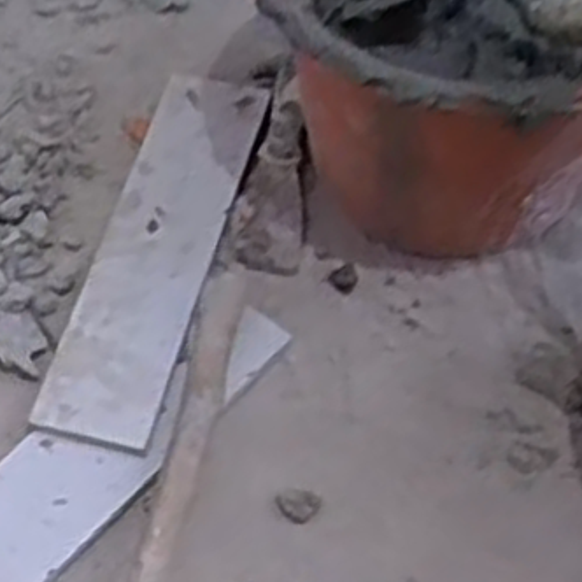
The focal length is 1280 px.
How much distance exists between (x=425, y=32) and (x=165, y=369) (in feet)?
0.865

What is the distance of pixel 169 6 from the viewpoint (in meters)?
1.048

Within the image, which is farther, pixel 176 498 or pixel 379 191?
pixel 379 191

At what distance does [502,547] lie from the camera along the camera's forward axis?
0.784 metres

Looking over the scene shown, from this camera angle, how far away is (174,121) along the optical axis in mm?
952

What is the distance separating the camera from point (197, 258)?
87.1cm

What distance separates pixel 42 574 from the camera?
0.750m

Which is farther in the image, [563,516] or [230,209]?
[230,209]

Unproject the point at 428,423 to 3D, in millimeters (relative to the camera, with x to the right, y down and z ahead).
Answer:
(87, 85, 832)

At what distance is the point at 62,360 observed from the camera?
831 millimetres

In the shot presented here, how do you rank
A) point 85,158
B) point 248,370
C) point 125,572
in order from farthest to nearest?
point 85,158, point 248,370, point 125,572

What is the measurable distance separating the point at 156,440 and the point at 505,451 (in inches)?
8.68

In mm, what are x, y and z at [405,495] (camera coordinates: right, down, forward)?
(70, 125, 792)

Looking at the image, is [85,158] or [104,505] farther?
[85,158]

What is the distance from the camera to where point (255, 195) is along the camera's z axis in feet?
3.010

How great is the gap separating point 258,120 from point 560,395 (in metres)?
0.295

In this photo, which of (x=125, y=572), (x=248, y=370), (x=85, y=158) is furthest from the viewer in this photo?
(x=85, y=158)

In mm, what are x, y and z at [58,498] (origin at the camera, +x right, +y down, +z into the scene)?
(-142, 127, 773)

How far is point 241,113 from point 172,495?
323mm

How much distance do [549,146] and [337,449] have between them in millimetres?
223

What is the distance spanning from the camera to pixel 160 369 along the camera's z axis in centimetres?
82.5

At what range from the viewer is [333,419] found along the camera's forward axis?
0.829m

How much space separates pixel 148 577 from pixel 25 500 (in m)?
0.096
